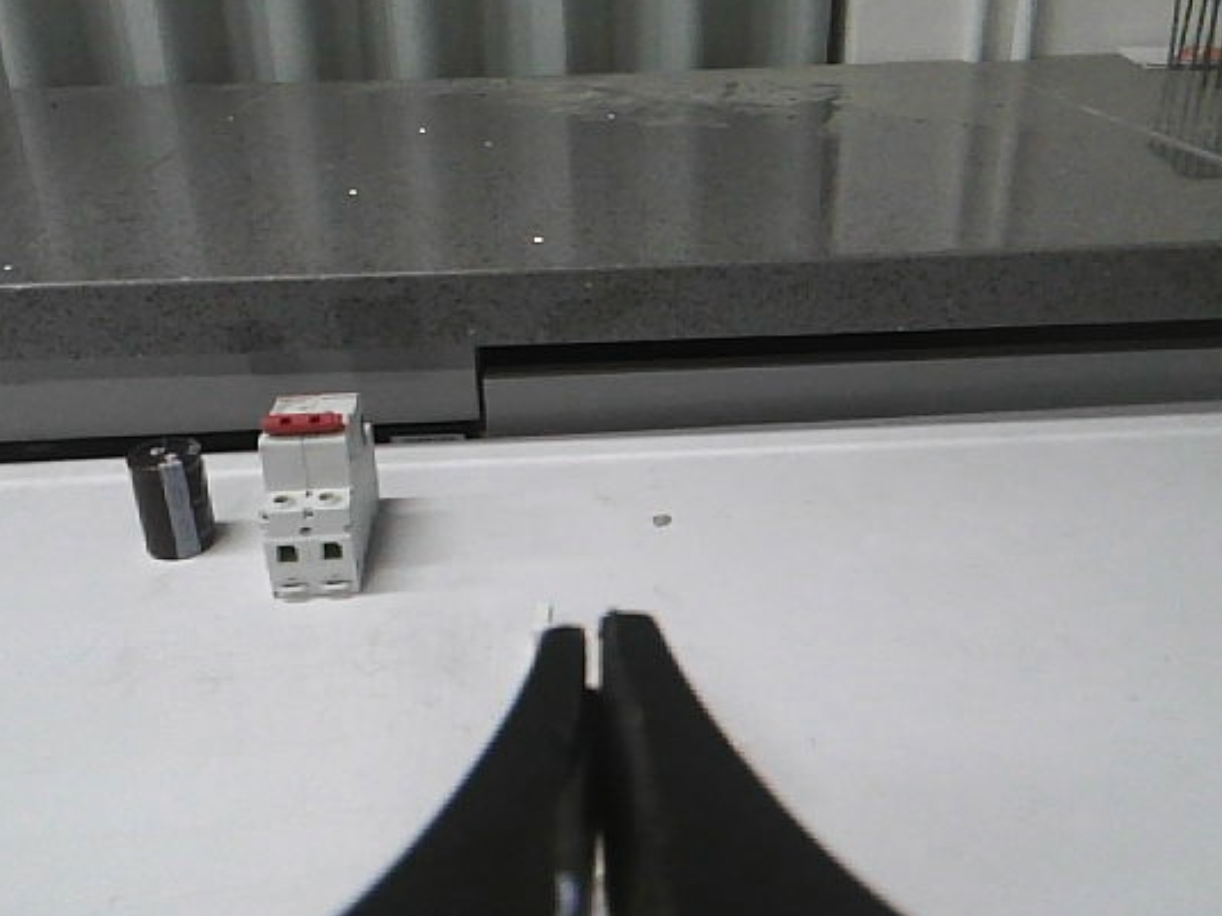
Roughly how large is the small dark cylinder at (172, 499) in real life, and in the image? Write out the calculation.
Physical size: about 5.2 cm
Edge pixels: (160, 440), (184, 559)
Apparent size = sqrt((184 - 160)^2 + (559 - 440)^2) = 121 px
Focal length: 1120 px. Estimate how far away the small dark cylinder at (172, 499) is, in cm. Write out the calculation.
Depth = focal length * physical size / apparent size = 1120 * 5.2 / 121 = 48.1 cm
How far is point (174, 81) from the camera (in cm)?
110.5
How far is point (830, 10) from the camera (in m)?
1.132
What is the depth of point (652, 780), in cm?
8.2
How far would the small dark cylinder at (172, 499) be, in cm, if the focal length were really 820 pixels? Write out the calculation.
Depth = focal length * physical size / apparent size = 820 * 5.2 / 121 = 35.2 cm
